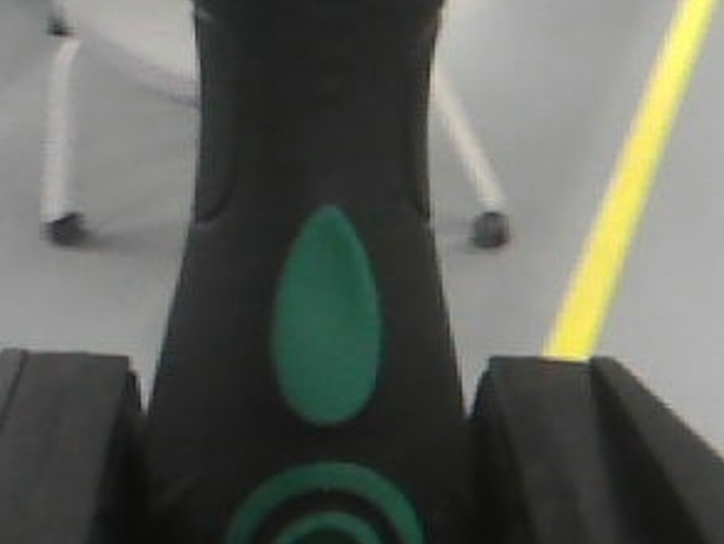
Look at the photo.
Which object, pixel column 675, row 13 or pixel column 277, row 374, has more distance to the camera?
pixel column 675, row 13

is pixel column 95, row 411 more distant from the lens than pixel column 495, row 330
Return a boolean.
False

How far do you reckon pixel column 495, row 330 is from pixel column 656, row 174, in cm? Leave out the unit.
50

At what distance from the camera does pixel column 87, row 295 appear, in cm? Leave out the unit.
182

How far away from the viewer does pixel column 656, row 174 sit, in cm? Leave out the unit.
208

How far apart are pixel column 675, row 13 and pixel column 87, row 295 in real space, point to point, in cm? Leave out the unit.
142

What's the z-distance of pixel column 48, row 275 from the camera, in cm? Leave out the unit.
186

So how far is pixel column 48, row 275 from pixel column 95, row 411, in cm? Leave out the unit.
181

